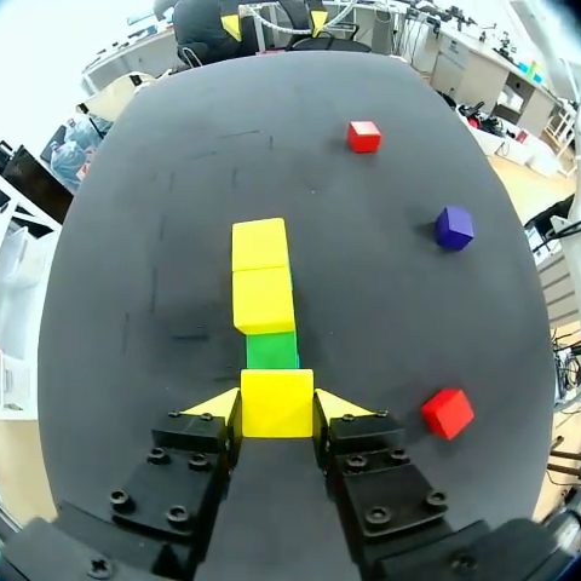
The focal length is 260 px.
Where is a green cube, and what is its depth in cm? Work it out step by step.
Location: (274, 350)
Endpoints: (248, 352), (297, 350)
Span in pixels = √((297 − 248)² + (352 − 350)²) = 49 px
Real span ≈ 3.0 cm
Depth = focal length × real span ÷ span in pixels = 260 × 3.0 ÷ 49 = 15.9 cm
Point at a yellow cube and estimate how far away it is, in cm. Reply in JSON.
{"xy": [277, 396], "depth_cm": 11.1}
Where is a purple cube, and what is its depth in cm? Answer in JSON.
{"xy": [454, 233], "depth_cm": 19.5}
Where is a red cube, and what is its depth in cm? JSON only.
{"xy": [363, 132], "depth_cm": 23.9}
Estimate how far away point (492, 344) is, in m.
0.185
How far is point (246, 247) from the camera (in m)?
0.140
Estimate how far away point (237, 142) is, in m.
0.292
